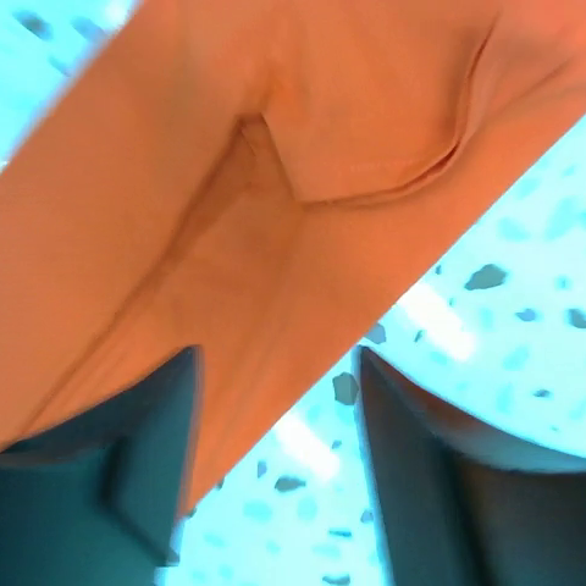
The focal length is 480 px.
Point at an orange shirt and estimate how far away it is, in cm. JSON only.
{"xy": [259, 165], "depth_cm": 24.7}
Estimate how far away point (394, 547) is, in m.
0.097
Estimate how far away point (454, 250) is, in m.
0.268
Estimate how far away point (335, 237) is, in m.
0.267
